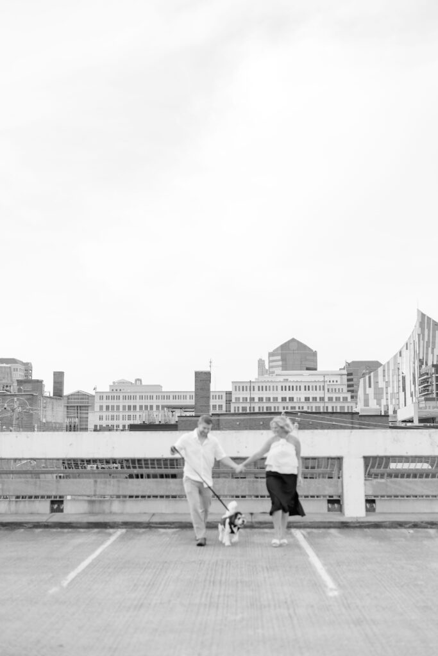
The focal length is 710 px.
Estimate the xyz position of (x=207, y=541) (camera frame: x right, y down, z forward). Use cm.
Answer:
(-14, 261, 862)

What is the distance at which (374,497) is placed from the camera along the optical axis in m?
10.4

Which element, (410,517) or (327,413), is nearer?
(410,517)

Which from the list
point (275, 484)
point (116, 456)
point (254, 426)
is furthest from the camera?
point (254, 426)

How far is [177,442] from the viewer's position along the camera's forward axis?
851cm

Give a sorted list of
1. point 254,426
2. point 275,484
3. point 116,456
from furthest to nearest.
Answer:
point 254,426 > point 116,456 > point 275,484

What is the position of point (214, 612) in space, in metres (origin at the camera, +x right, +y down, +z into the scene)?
(-0.04, 2.32, 5.75)

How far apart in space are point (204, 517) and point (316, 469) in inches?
95.7

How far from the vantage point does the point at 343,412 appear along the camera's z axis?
64.9 meters

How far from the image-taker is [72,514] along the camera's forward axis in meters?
10.2

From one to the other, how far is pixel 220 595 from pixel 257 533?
9.66 ft

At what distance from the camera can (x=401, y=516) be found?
9758 mm

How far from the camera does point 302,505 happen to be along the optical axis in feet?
33.5

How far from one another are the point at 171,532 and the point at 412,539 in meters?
3.05

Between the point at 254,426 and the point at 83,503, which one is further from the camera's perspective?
the point at 254,426

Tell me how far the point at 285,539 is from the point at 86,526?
2804mm

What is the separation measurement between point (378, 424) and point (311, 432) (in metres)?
56.5

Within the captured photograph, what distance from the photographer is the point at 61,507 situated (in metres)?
10.4

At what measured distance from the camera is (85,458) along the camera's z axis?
10133 mm

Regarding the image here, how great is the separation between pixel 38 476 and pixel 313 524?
4383 mm

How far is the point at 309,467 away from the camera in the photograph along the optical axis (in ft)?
35.4

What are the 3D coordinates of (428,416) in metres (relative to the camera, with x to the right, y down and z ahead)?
(22.42, 9.49, 75.44)

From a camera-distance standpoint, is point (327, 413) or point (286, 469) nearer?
point (286, 469)
